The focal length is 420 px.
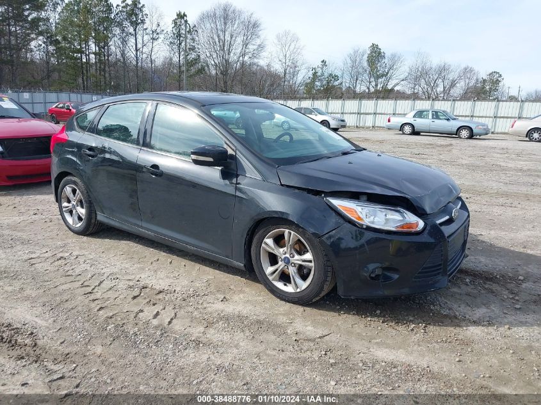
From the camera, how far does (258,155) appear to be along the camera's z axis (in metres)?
3.51

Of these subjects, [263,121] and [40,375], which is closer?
[40,375]

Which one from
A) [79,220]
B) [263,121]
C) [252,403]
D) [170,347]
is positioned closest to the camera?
[252,403]

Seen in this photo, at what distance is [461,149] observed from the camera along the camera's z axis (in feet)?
52.4

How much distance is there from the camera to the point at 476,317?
3.22 metres

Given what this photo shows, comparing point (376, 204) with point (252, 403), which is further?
point (376, 204)

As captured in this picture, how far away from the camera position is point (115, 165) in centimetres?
427

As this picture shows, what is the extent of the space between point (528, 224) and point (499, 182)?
3.49 meters

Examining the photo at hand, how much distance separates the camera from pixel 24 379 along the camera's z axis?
8.06 ft

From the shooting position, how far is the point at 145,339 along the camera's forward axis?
290 centimetres

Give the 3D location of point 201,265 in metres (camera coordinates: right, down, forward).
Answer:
(-0.69, 0.63, 4.18)

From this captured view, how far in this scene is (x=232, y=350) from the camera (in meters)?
2.79

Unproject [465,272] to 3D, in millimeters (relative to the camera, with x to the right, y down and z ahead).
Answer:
(1902, 686, 4059)

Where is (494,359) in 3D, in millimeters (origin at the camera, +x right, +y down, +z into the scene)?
(1450, 1019, 2695)

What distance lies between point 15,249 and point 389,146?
14887mm

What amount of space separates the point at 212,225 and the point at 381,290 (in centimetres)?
150

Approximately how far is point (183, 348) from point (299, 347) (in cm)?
78

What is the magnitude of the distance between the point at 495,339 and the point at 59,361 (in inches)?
115

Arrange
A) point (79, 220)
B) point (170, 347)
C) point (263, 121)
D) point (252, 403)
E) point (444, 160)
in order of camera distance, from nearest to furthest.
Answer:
point (252, 403) < point (170, 347) < point (263, 121) < point (79, 220) < point (444, 160)

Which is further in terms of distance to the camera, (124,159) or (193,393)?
(124,159)

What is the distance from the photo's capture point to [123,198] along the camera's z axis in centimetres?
429

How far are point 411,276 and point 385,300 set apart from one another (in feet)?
1.73

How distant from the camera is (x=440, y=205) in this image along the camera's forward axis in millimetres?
3279
